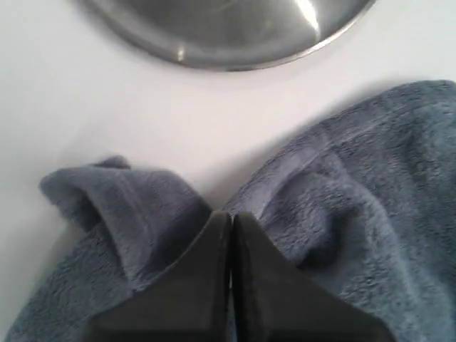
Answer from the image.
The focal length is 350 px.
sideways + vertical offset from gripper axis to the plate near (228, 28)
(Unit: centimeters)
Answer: 0.1 to the right, 7.2 up
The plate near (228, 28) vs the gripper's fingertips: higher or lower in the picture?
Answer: higher
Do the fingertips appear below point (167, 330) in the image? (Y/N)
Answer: N
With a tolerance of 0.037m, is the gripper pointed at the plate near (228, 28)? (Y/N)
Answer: N
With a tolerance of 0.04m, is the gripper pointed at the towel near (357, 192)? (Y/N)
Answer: N
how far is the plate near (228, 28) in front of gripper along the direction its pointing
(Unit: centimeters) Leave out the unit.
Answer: 17.7
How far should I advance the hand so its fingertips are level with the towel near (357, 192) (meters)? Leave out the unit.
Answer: 0.087
